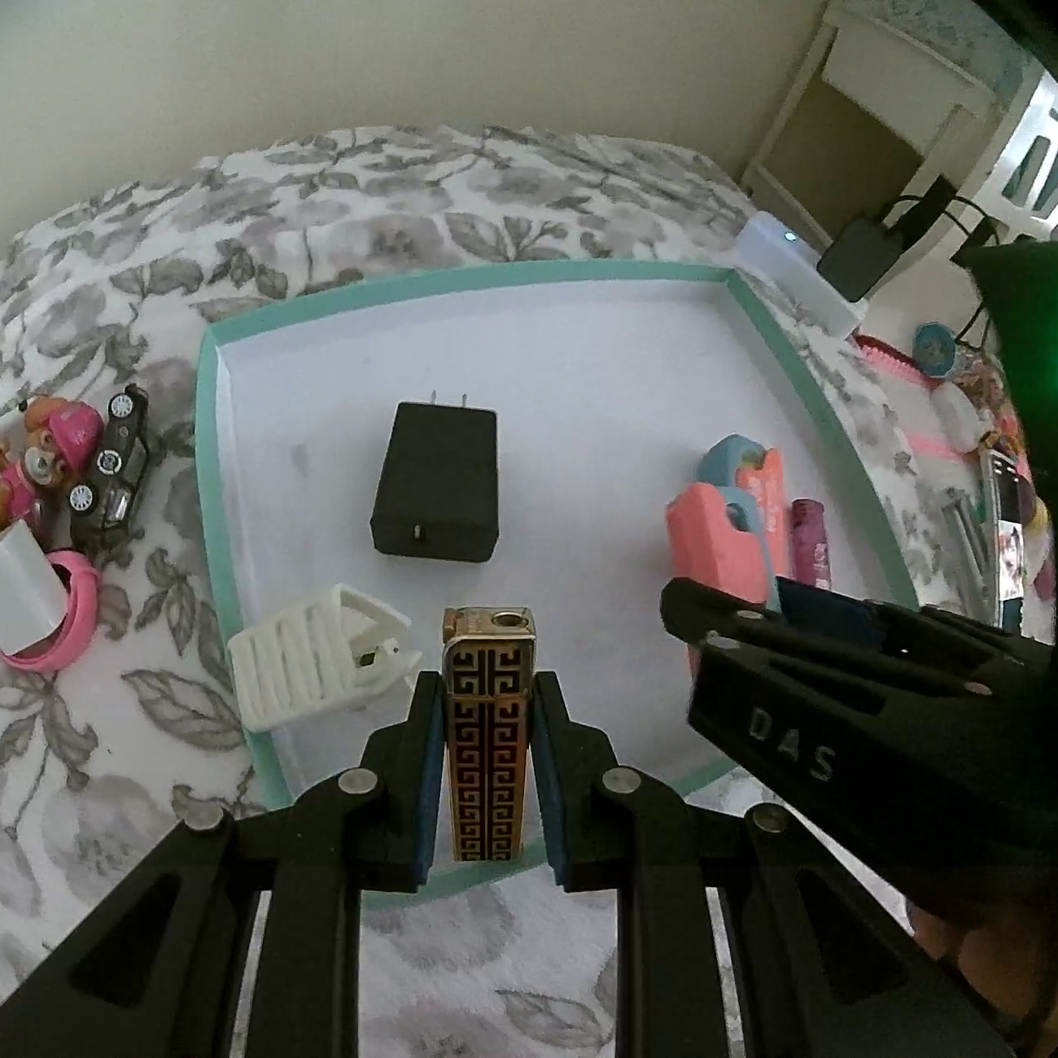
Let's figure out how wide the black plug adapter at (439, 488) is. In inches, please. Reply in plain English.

Side to side, the width of the black plug adapter at (439, 488) is about 1.6 inches.

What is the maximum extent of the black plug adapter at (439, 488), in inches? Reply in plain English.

Lengthwise, the black plug adapter at (439, 488) comes in at around 2.2 inches.

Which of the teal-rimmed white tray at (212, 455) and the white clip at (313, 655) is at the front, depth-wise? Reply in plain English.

Measured from the camera, the closer of the teal-rimmed white tray at (212, 455) and the white clip at (313, 655) is the white clip.

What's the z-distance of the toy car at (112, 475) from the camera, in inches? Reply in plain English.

The toy car at (112, 475) lies at roughly 6.1 inches from the camera.

